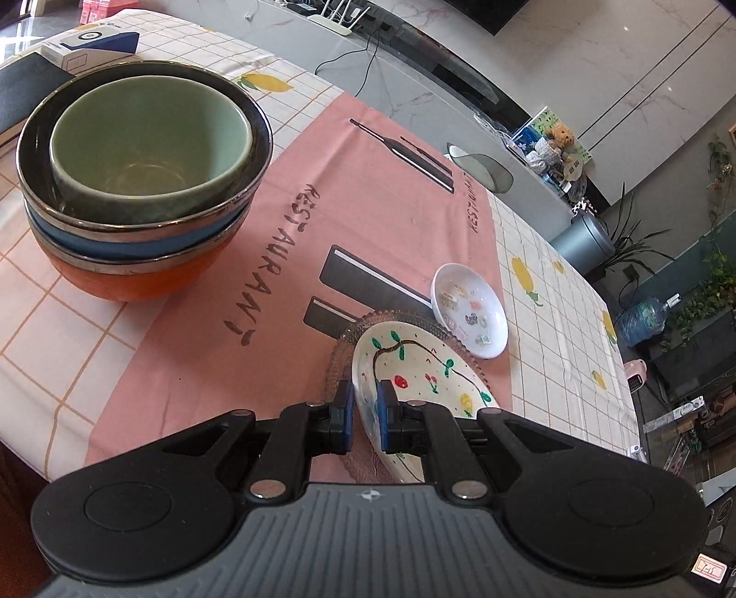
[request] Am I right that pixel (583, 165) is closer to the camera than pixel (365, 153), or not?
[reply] no
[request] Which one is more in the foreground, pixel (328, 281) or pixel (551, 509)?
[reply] pixel (551, 509)
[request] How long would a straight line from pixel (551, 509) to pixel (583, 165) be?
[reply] 2014mm
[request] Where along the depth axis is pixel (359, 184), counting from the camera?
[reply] 343mm
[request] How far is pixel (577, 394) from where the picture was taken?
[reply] 386mm
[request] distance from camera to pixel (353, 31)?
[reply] 1189mm
